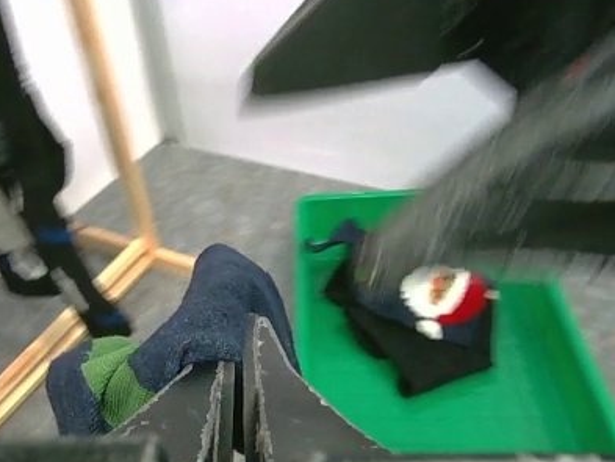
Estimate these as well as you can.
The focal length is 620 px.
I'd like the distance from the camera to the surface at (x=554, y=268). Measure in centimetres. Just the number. 14.0
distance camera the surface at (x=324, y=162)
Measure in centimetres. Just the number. 89.8
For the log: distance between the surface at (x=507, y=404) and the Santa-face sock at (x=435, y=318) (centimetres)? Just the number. 9.8
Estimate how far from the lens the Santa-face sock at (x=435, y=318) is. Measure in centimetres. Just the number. 59.4
